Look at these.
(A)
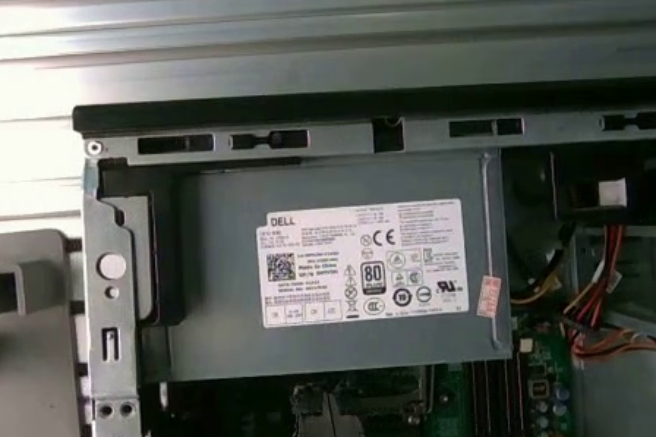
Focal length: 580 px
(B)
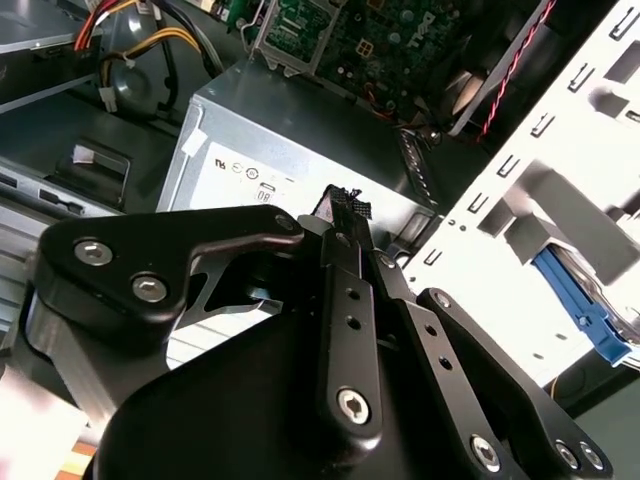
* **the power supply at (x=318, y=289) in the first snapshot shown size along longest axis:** 12.0 cm
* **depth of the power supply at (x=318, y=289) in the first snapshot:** 21.5 cm
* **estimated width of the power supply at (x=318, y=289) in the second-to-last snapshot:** 7.8 cm
